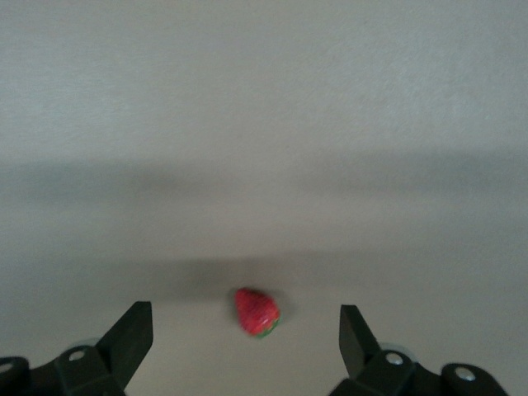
Operator: I need the distance between the fingertips and the strawberries located at x=256, y=313.
Robot: Around 6.8 cm
